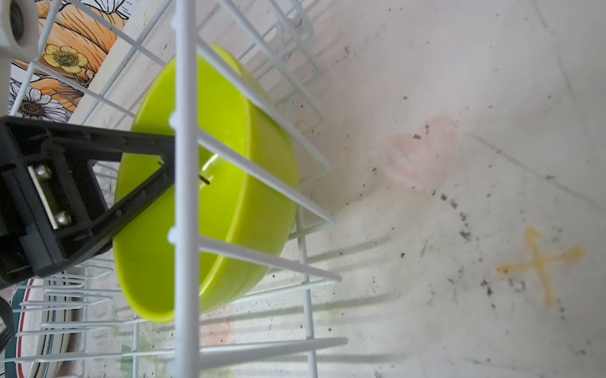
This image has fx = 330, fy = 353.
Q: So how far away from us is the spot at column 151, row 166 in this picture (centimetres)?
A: 20.0 centimetres
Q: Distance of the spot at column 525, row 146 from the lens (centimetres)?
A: 13.6 centimetres
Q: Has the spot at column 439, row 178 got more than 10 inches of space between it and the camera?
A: no
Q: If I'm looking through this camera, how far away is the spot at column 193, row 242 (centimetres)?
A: 6.7 centimetres
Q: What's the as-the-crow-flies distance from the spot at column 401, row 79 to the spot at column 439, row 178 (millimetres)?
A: 54 millimetres
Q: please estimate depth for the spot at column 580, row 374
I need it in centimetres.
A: 10.7 centimetres
